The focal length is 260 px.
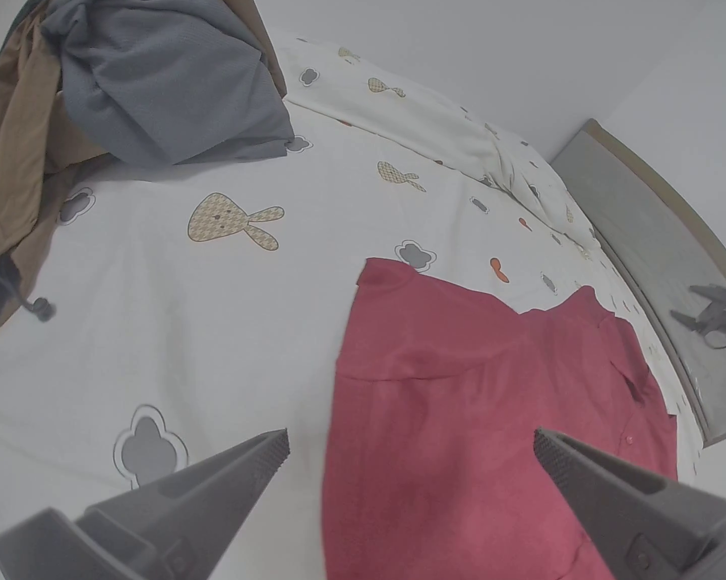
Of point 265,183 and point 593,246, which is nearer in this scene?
point 265,183

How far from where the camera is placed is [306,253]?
0.224 m

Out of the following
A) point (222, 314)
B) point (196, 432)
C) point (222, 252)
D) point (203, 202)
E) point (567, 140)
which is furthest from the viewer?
point (567, 140)

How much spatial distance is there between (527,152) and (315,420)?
115.0 centimetres

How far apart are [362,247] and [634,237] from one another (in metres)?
1.189

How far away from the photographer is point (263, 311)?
178mm

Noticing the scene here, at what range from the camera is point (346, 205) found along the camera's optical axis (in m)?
0.288

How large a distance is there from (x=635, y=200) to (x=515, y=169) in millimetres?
765

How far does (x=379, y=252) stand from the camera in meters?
0.258

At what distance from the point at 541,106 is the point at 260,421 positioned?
1.427m

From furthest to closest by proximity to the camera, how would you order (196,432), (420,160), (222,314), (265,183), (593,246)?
(593,246) > (420,160) > (265,183) > (222,314) > (196,432)

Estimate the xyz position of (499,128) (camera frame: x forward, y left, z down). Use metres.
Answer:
(0.926, -0.559, -0.712)

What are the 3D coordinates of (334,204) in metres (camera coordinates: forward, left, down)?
(0.281, 0.033, -0.093)

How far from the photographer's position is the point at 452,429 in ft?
0.503

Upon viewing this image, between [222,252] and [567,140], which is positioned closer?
[222,252]

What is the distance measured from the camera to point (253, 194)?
0.812 ft

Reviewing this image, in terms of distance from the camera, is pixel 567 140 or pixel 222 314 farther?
pixel 567 140

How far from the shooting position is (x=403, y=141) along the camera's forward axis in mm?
487

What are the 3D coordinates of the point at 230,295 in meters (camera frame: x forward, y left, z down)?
(0.176, 0.093, 0.003)

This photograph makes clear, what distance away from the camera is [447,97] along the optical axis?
842 millimetres

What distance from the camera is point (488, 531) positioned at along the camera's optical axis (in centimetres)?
11.4

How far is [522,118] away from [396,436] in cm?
133.9

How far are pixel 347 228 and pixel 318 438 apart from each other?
19.3cm
